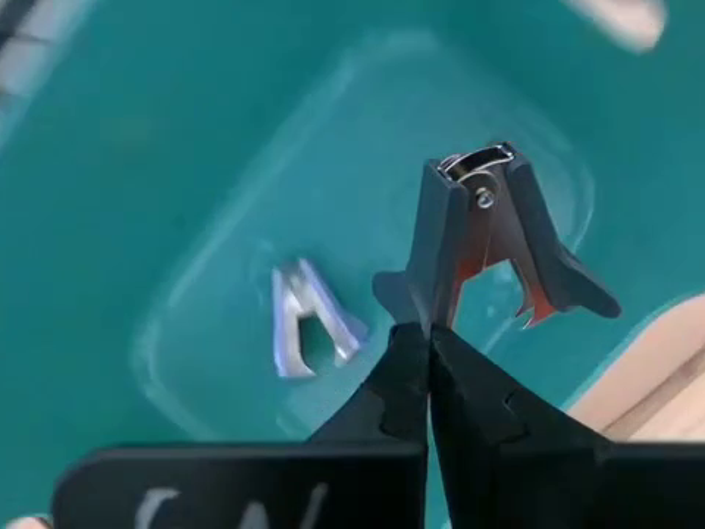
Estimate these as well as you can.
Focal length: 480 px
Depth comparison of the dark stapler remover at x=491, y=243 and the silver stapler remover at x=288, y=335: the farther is the silver stapler remover.
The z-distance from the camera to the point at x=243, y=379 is 10.0 inches.
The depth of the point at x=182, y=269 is 10.0 inches.
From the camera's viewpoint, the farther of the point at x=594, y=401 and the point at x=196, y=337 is the point at x=196, y=337.
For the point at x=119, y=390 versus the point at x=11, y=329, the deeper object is the point at x=119, y=390.
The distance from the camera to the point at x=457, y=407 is 2.9 inches.
